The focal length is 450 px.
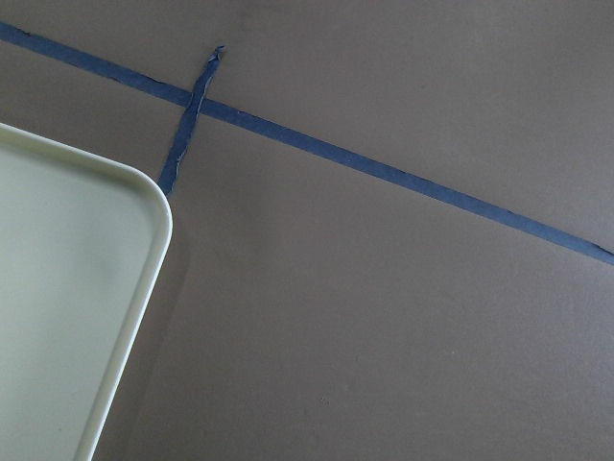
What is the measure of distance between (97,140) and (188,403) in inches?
6.26

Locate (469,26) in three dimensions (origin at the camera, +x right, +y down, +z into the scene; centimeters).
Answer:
(11.3, -14.4, 31.0)

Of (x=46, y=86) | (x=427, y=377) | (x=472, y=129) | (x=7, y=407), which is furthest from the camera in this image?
(x=472, y=129)

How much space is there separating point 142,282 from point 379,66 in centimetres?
20.1

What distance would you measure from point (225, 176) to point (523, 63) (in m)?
0.225

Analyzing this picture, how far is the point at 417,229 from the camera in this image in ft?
0.950

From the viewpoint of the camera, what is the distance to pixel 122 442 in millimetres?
244

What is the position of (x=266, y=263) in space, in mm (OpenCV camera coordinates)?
(-25, 18, 269)

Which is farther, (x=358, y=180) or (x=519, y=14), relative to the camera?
(x=519, y=14)

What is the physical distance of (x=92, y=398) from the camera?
0.787 ft

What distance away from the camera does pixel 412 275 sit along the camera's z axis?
0.939 feet

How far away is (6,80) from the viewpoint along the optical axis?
25.0 centimetres

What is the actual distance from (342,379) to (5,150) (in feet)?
0.762

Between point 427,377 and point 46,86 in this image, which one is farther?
point 427,377

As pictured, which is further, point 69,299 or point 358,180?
point 358,180

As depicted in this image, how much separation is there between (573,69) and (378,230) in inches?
7.62

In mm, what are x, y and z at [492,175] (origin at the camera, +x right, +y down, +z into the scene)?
(126, -39, 303)

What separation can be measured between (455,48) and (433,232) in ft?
0.423

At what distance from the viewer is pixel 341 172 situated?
11.14 inches

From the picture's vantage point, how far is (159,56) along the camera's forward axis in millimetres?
267

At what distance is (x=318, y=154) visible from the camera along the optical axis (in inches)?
11.06

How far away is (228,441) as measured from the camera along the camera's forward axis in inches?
10.07

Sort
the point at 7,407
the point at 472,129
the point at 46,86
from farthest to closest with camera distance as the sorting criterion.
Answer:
1. the point at 472,129
2. the point at 46,86
3. the point at 7,407
